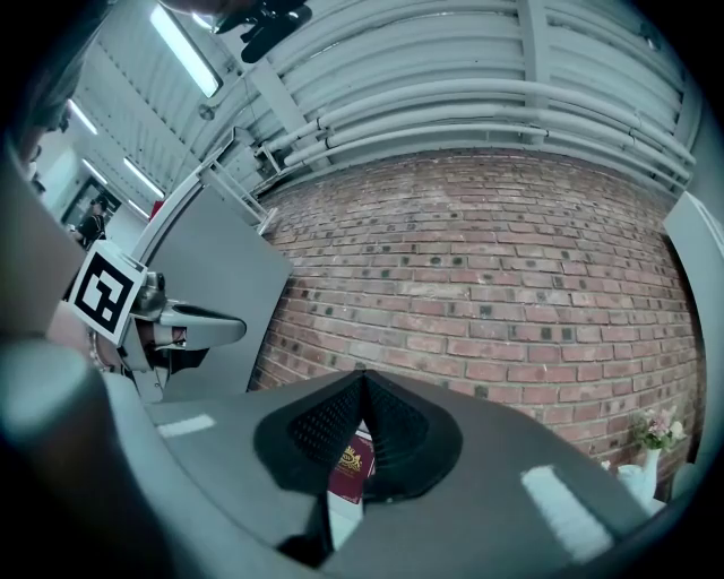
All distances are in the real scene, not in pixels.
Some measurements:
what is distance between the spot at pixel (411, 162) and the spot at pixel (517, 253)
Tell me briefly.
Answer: About 88.9 centimetres.
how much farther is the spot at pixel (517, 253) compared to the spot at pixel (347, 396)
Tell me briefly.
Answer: About 38.7 centimetres further away.
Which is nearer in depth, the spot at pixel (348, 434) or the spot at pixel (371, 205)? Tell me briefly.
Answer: The spot at pixel (348, 434), by the look of it.
